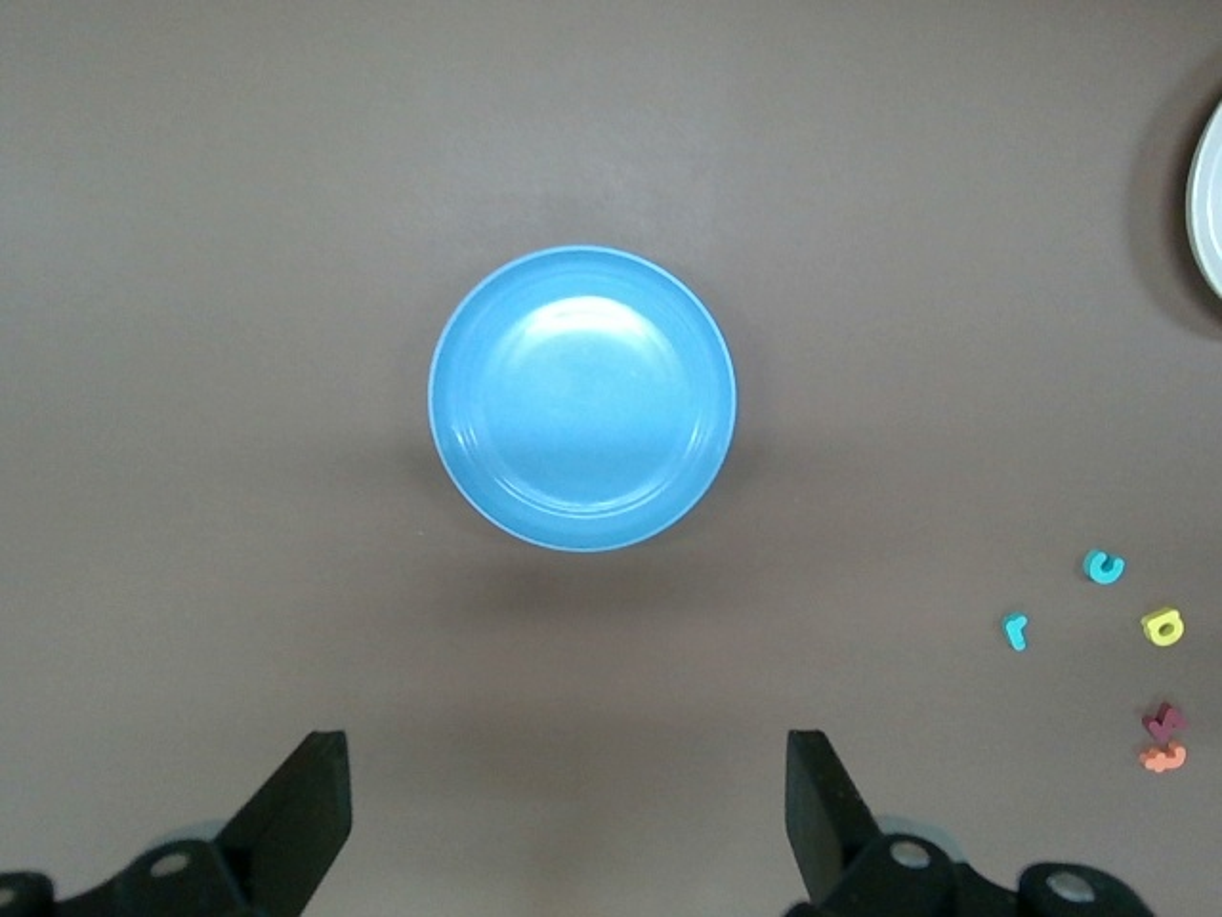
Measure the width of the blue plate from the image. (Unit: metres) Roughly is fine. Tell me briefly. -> I'd say 0.20 meters.
